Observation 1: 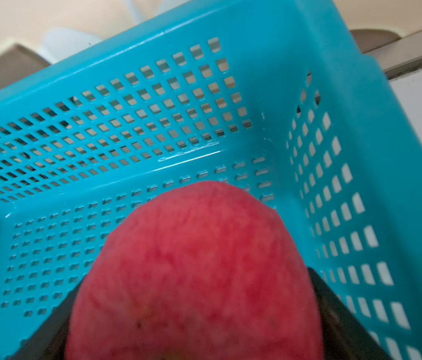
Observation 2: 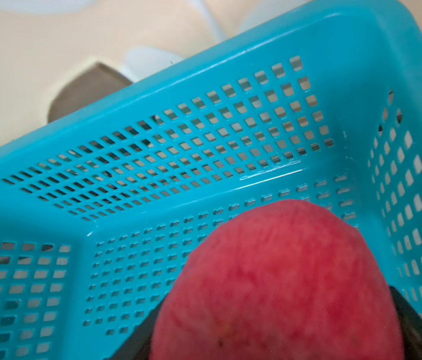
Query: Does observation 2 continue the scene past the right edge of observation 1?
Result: No.
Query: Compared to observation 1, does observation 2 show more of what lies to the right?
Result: No.
